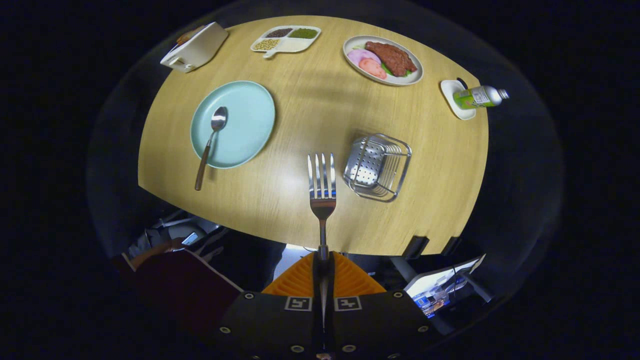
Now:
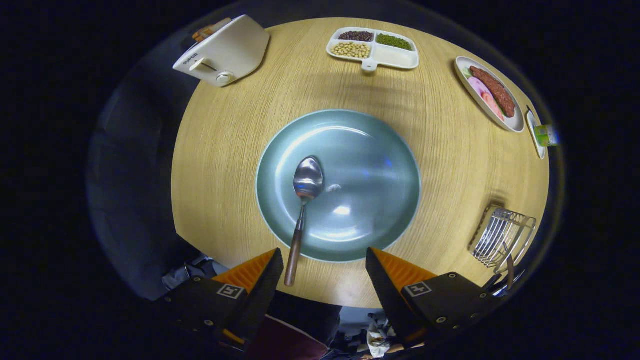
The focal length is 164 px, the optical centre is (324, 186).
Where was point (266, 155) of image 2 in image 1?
[198, 109]
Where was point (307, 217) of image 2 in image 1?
[215, 140]
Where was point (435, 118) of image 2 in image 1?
[304, 79]
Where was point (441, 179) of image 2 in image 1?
[301, 115]
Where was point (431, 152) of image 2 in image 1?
[295, 99]
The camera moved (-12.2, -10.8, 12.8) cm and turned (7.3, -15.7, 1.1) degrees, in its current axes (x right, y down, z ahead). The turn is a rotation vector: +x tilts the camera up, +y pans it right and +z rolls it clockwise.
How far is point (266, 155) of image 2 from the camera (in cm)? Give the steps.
Same point in image 1: (198, 109)
Lens distortion: too large to triangulate
Depth by eye ≈ 19.6 cm
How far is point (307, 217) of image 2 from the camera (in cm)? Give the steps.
Same point in image 1: (215, 140)
Lens distortion: too large to triangulate
Depth by eye ≈ 21.5 cm
